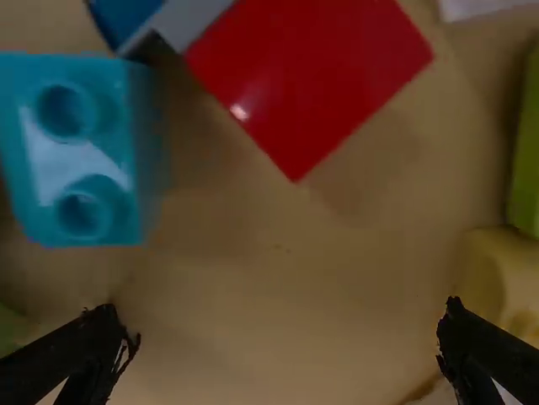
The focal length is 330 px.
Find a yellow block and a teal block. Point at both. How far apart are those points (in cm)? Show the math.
Yellow block: pixel (498, 283), depth ≈ 9.7 cm
Teal block: pixel (80, 152), depth ≈ 5.6 cm
Gap across the image ≈ 10.5 cm
Depth gap = 9.7 - 5.6 = 4.1 cm
Distance = sqrt(gap across the image^2 + depth gap^2) = sqrt(10.5^2 + 4.1^2) = 11.3 cm
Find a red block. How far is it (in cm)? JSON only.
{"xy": [312, 72], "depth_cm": 5.6}
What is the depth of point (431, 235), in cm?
10.5
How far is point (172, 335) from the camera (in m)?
0.101
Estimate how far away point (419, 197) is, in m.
0.100
